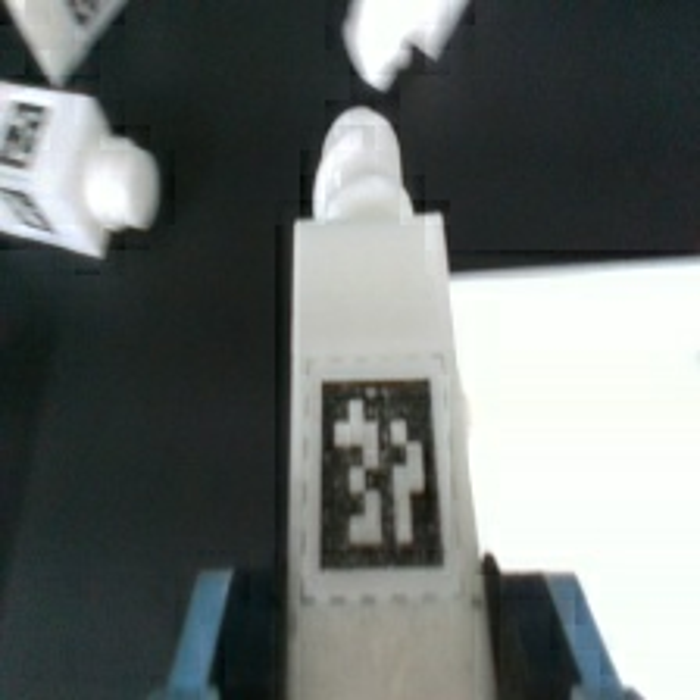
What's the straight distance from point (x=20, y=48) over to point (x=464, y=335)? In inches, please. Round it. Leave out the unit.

11

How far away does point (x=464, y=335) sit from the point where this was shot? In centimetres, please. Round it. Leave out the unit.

20

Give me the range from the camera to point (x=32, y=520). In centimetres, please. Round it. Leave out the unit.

20

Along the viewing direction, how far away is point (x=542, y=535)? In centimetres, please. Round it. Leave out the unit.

17

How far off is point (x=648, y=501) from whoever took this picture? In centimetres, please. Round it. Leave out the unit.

17

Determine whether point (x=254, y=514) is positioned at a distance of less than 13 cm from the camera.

no

